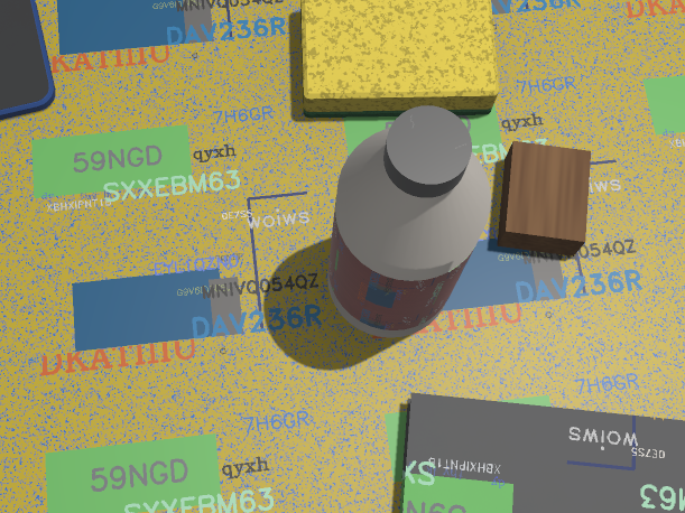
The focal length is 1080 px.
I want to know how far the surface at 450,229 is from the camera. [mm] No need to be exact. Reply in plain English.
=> Looks like 406 millimetres.
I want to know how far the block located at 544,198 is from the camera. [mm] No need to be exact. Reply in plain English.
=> Looks like 525 millimetres.
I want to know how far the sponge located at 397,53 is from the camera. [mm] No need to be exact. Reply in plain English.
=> Looks like 543 millimetres.
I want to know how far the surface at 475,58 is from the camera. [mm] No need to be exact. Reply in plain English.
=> Looks like 544 millimetres.
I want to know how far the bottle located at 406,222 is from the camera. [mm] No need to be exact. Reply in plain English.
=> Looks like 400 millimetres.
